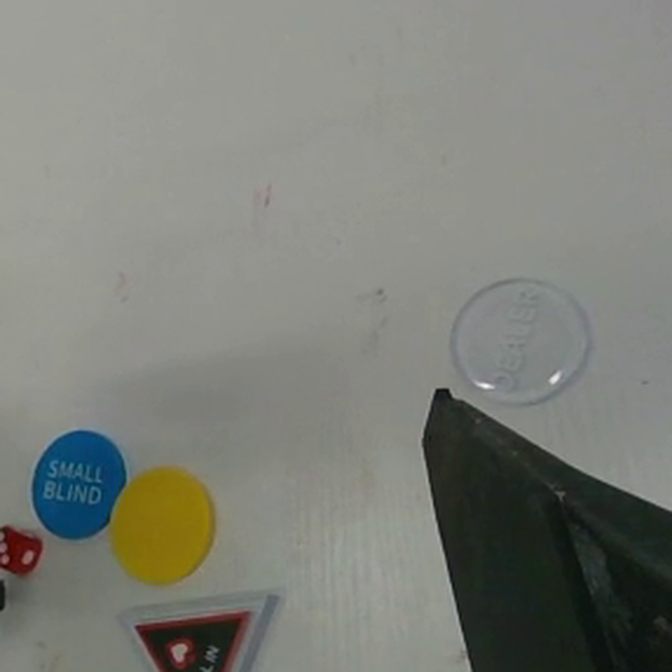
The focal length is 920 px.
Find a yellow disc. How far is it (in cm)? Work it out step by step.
Pixel: (165, 506)
Opposite edges: (162, 467), (162, 584)
Apparent size = 584 - 467 = 117 px
Physical size ≈ 5.0 cm
Depth = focal length · physical size / apparent size = 920 · 5.0 / 117 = 39.3 cm
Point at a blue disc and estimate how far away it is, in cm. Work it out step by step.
Pixel: (80, 469)
Opposite edges: (79, 432), (79, 537)
Apparent size = 537 - 432 = 105 px
Physical size ≈ 4.9 cm
Depth = focal length · physical size / apparent size = 920 · 4.9 / 105 = 42.9 cm
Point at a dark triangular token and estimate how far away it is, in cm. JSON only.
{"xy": [200, 645], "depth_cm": 36.8}
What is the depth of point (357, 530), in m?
0.36
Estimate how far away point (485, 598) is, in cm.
11.8
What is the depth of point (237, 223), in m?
0.44
